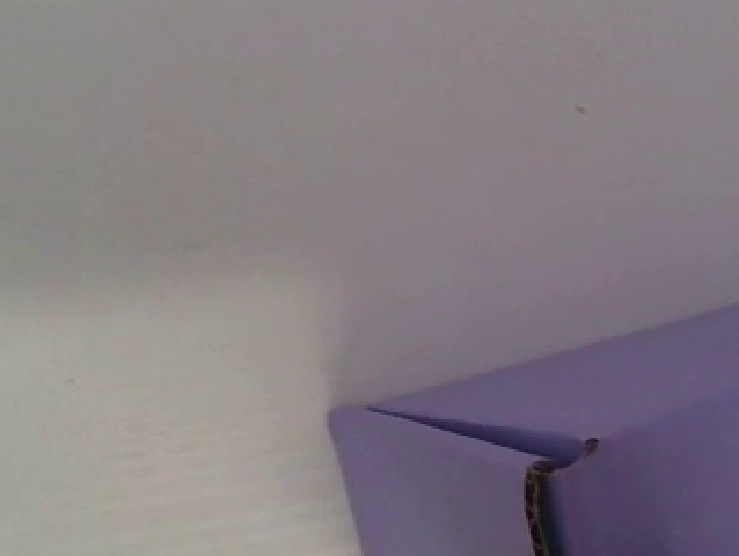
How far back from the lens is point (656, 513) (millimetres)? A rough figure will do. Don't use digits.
Ninety-two millimetres

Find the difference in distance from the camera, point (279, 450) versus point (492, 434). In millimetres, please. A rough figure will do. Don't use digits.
Sixty-seven millimetres

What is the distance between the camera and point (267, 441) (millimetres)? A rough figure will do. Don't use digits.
One hundred eighty-four millimetres

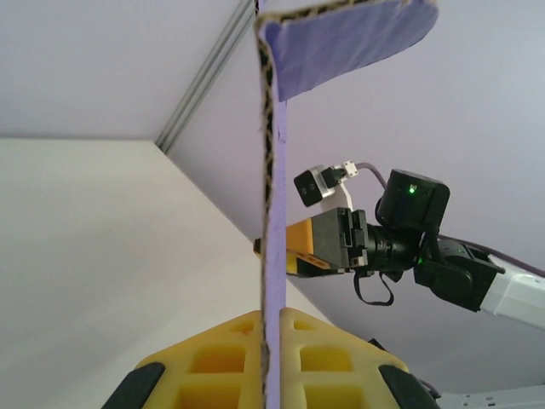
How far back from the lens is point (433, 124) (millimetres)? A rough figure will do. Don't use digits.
Six hundred eighty-three millimetres

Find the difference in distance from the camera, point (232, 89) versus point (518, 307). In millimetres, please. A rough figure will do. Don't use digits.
Five hundred six millimetres

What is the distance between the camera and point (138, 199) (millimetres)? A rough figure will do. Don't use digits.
Six hundred fifty-seven millimetres

